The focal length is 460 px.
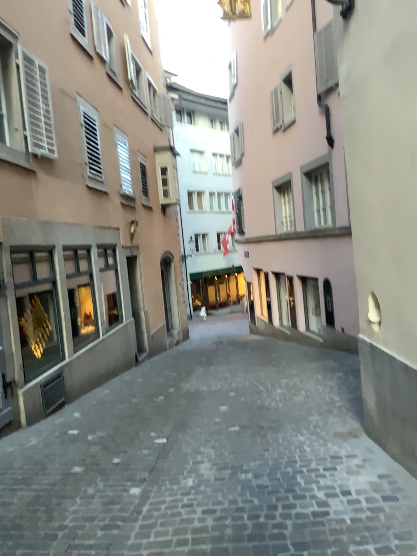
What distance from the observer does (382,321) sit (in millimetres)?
3580

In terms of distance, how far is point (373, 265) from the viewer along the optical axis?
11.6ft

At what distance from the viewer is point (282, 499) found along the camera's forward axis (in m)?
3.01

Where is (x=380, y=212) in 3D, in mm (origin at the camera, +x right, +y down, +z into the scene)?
(1233, -422, 3277)

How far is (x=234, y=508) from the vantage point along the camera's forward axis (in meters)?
2.96

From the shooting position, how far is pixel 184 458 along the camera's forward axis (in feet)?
13.3

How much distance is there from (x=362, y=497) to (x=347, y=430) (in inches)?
57.8

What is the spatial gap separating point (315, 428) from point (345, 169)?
8.11 feet

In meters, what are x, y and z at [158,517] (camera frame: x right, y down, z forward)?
(-0.32, 1.58, 2.95)

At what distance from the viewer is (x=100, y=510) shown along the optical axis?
313 cm

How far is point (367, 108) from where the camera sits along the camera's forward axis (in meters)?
3.24

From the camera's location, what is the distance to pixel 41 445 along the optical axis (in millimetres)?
4688

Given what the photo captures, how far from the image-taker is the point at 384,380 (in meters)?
3.48

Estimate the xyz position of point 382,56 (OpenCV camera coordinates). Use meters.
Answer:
(1.12, -1.38, 2.94)

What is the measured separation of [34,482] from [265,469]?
1.85 metres
